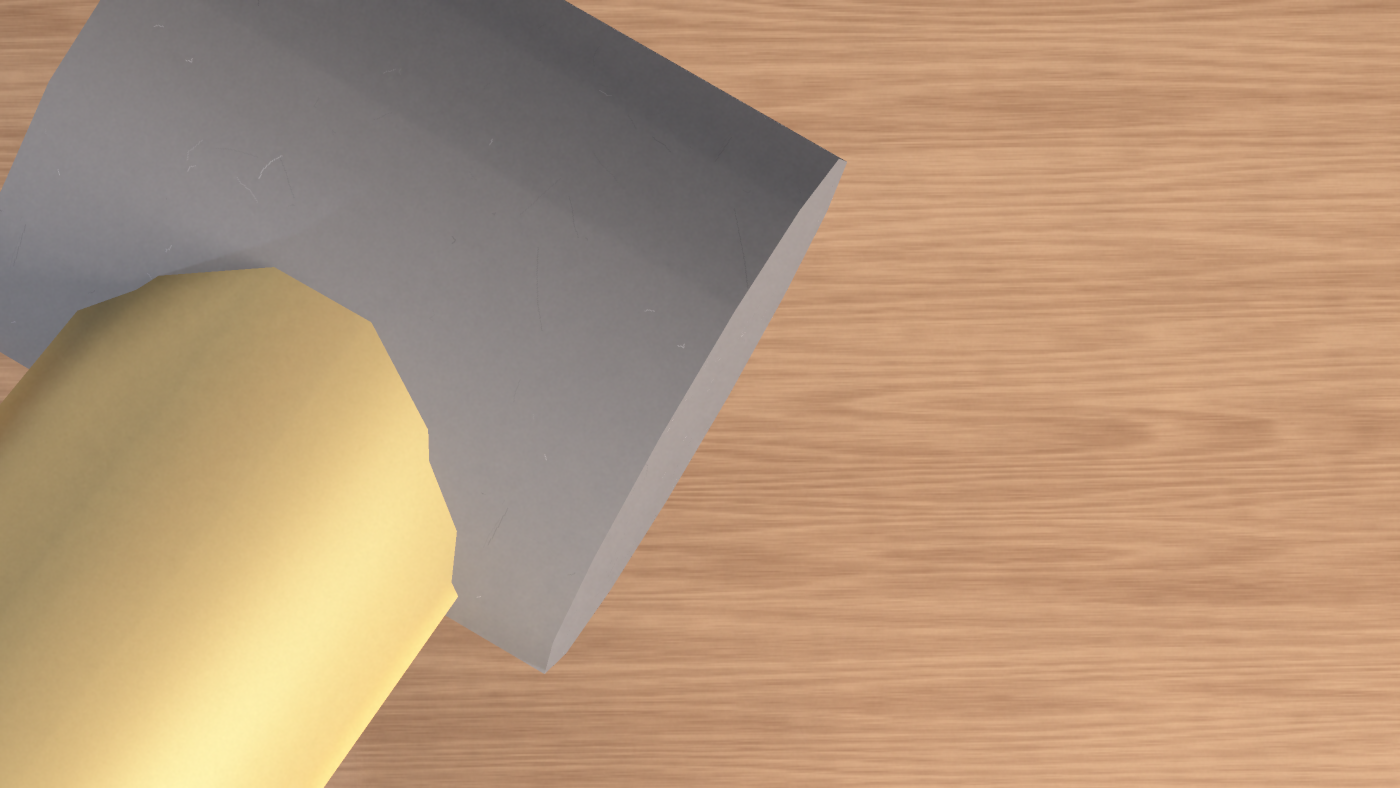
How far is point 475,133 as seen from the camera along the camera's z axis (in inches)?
14.45

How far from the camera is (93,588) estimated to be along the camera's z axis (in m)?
0.345

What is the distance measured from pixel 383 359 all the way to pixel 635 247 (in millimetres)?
36

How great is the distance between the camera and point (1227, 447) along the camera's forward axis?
1.728 metres

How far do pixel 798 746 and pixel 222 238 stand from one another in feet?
4.464

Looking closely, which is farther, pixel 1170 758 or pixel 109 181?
pixel 1170 758

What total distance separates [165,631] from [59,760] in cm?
2.1

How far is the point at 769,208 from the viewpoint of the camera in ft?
1.219

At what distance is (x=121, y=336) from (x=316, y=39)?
0.154 ft

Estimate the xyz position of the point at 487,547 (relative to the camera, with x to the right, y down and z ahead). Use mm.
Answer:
(-29, 21, 374)

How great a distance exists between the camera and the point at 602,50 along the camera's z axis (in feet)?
1.263

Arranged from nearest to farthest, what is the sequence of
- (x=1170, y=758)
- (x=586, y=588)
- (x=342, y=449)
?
(x=342, y=449) < (x=586, y=588) < (x=1170, y=758)

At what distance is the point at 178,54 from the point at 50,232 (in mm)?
30

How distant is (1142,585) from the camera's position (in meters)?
1.716

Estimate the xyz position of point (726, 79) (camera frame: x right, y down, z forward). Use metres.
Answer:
(0.017, -0.199, 1.760)

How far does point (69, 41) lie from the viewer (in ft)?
5.778

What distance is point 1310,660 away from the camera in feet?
5.610

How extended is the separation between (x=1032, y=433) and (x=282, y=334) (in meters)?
1.392

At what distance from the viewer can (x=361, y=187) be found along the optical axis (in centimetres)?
36.4

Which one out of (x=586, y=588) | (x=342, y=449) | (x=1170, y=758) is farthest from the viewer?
(x=1170, y=758)

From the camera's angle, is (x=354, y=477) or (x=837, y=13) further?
(x=837, y=13)

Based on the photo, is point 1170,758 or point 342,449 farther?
point 1170,758

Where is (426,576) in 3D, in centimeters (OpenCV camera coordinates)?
(-3.7, 2.4, 37.2)
